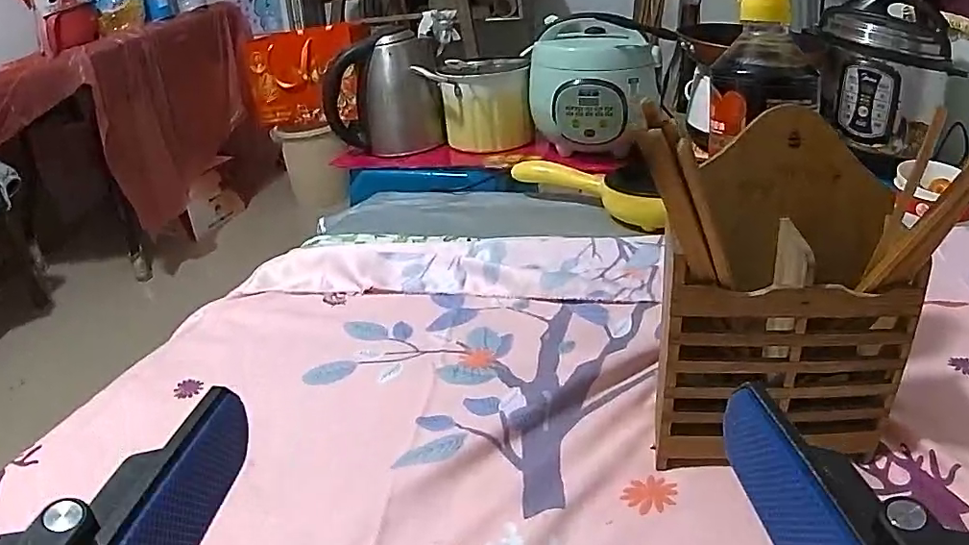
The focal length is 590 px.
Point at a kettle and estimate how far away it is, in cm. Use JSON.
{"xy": [397, 101], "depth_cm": 100.9}
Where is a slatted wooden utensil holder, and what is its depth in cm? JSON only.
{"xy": [845, 340], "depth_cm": 26.7}
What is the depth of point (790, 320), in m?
0.274
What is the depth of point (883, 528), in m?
0.061
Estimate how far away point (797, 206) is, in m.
0.307
